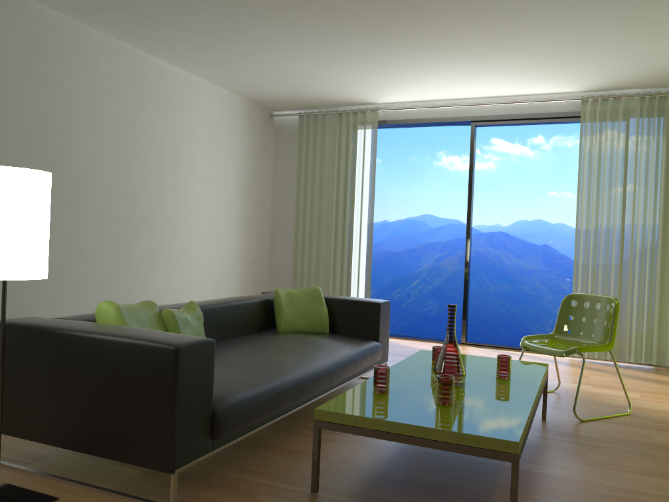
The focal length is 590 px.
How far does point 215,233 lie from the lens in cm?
624

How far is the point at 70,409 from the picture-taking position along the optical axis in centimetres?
237

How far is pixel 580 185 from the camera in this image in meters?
5.84

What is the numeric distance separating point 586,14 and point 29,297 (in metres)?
4.31

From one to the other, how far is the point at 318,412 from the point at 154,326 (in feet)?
3.41

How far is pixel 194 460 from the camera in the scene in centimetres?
230

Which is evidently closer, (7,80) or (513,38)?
(7,80)

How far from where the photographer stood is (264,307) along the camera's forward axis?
4.26m

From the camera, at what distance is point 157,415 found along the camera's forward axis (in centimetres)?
220

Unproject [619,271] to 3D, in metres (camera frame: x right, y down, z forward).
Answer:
(2.74, 0.20, 5.66)

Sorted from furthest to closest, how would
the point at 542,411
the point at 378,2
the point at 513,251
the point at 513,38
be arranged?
the point at 513,251 > the point at 513,38 > the point at 378,2 > the point at 542,411

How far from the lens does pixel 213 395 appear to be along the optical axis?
251 centimetres

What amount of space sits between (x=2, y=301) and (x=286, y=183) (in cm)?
522

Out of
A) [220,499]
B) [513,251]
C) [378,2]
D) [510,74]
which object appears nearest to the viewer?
[220,499]

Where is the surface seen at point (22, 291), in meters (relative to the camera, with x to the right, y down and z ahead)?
(-2.19, 0.28, 4.14)

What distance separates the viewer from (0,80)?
3917mm

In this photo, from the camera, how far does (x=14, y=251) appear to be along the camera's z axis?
2070 millimetres

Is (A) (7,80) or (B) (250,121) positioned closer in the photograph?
(A) (7,80)

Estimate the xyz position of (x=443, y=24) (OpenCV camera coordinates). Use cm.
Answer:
(78, -162, 422)

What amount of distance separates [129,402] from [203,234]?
12.8 feet

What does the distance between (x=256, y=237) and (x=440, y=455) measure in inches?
176

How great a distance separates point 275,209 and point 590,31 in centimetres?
415
